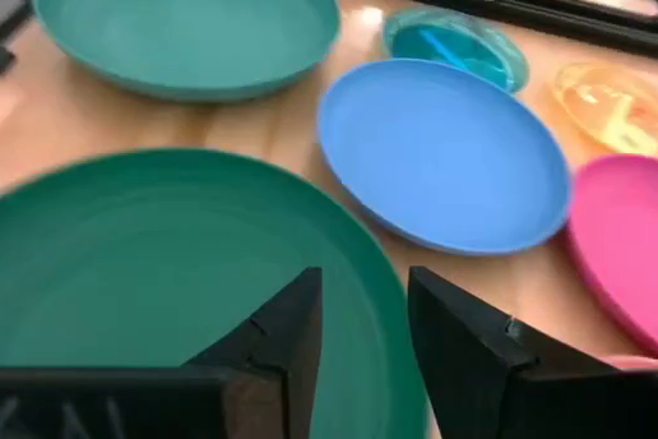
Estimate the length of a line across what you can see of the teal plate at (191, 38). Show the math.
Real size ≈ 21.3 cm
Edge pixels: (55, 40), (333, 40)
Size in pixels = 333 - 55 = 278 px
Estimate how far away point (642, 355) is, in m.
0.257
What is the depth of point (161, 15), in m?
0.373
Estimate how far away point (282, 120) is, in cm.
32.8
